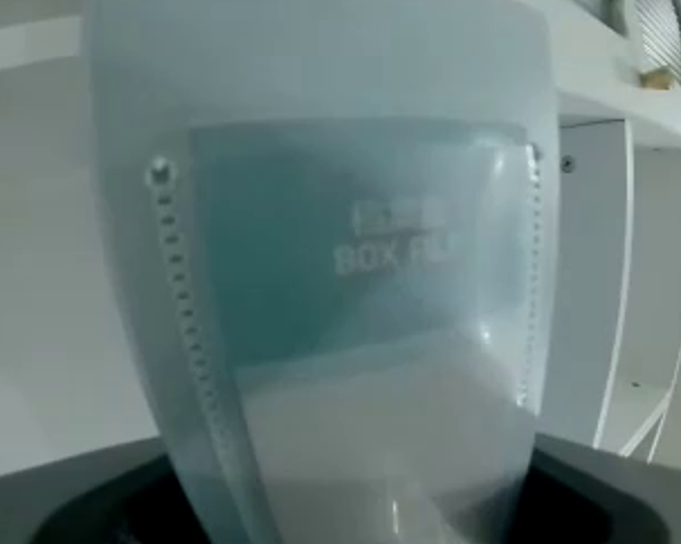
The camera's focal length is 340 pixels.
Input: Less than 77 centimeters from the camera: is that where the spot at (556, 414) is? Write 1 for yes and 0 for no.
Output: 1
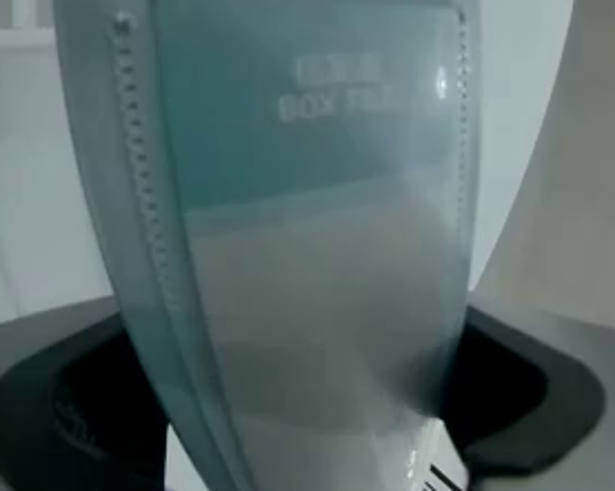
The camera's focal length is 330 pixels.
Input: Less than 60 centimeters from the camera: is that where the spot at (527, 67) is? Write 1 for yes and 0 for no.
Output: 0
